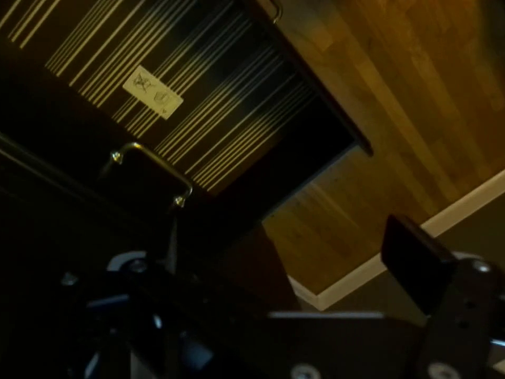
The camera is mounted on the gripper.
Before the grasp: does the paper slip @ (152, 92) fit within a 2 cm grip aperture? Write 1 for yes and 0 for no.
0

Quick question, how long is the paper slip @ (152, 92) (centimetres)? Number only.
9.8

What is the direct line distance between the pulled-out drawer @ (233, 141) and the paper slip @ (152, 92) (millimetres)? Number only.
186

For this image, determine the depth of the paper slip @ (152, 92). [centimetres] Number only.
67.9

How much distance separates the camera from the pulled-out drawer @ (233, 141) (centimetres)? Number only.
76.0

